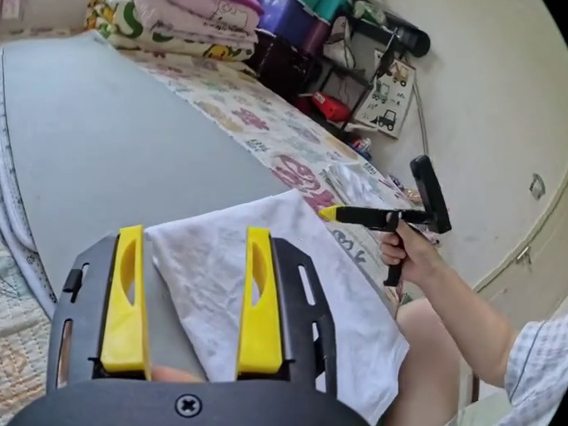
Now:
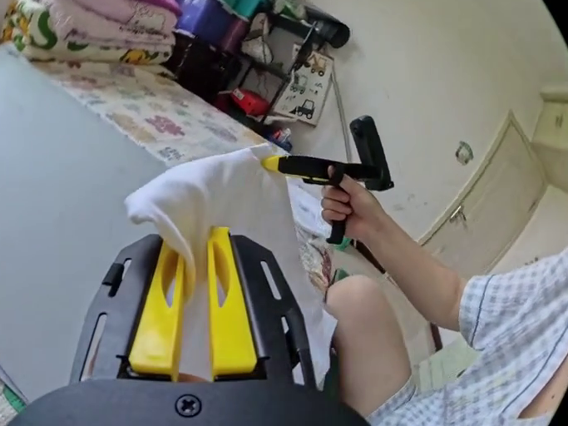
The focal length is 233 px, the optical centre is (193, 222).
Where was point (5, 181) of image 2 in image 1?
[95, 148]
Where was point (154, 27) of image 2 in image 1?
[237, 25]
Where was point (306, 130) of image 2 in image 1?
[387, 142]
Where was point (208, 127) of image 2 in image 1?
[291, 126]
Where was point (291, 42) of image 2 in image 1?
[372, 47]
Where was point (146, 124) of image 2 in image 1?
[233, 115]
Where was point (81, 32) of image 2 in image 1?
[166, 24]
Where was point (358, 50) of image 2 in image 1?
[440, 61]
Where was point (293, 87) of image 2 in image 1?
[375, 95]
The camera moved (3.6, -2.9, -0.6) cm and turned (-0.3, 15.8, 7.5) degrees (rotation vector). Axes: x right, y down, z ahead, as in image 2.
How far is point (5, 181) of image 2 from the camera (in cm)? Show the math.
Match in image 1: (95, 148)
Lens distortion: too large to triangulate
Depth ≈ 29.1 cm
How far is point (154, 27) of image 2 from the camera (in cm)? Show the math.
Match in image 1: (237, 25)
Lens distortion: too large to triangulate
Depth ≈ 101.2 cm
